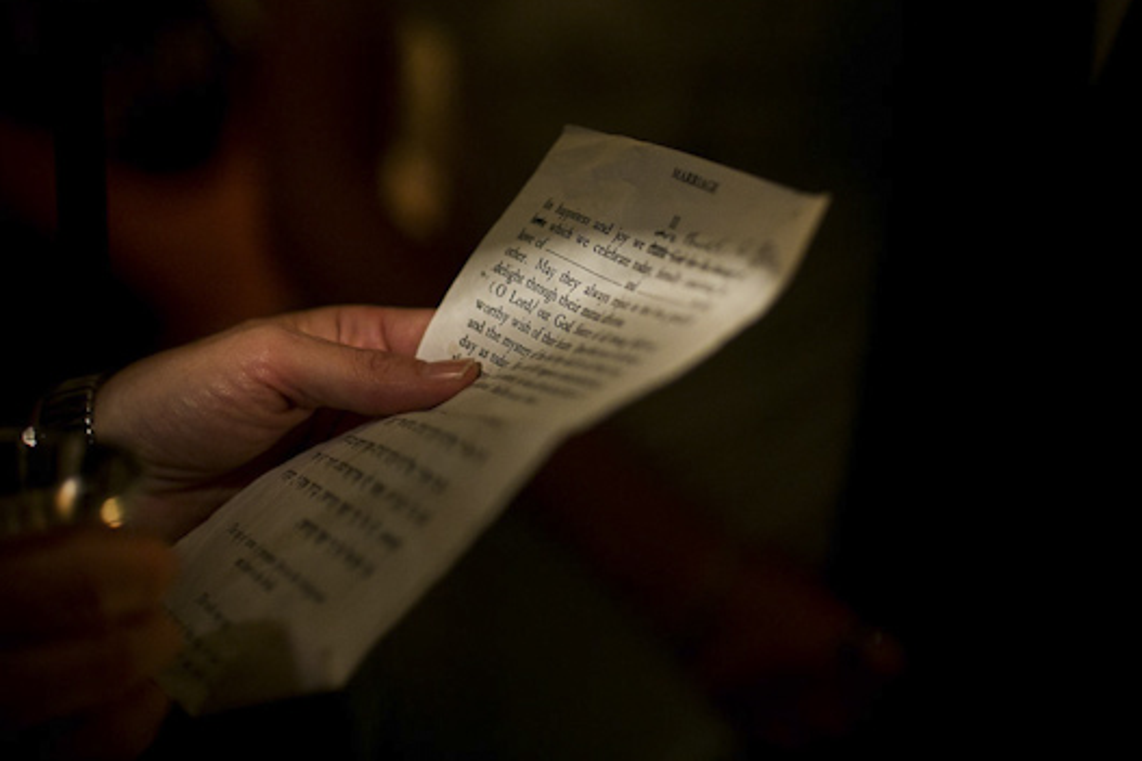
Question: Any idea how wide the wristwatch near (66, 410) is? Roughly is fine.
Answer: 3 cm

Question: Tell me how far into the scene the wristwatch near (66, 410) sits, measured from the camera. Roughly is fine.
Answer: 34 cm

